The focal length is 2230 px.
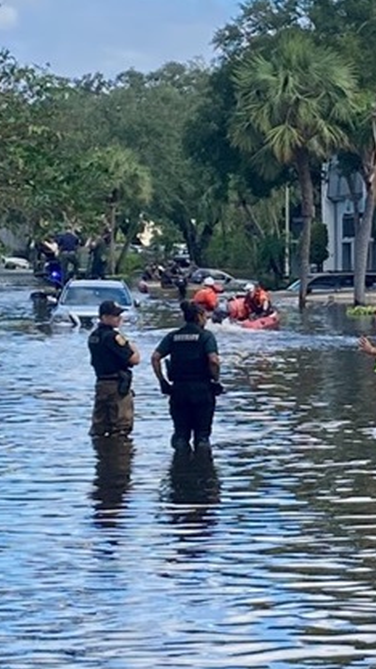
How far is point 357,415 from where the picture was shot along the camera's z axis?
24904 mm

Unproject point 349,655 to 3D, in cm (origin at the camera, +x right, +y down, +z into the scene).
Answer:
(75, 148, 1036)

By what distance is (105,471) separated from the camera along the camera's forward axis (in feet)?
61.7

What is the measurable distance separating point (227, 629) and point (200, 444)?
935 cm

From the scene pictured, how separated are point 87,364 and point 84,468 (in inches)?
616

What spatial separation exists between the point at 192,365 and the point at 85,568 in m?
6.45

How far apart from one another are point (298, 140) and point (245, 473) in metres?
49.5

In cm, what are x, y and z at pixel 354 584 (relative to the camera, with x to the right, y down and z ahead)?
(93, 140, 1251)

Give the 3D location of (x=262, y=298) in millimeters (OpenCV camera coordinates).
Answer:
(1639, -794, 49017)

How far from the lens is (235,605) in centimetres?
1176

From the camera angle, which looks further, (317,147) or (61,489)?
(317,147)

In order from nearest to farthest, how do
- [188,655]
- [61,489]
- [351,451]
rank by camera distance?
[188,655] < [61,489] < [351,451]

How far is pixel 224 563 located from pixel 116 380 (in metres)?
8.16

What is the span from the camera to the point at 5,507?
16.3 m

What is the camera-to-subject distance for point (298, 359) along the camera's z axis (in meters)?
37.2

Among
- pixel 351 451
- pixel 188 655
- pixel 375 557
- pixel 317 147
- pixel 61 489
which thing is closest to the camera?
pixel 188 655

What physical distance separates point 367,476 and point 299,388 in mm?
11384

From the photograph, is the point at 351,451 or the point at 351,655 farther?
the point at 351,451

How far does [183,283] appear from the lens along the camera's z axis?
77007mm

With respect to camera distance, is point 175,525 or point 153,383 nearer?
point 175,525

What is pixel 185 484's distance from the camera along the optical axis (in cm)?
1784

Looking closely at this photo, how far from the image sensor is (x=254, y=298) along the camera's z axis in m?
48.8

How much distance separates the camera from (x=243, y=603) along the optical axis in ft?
38.8
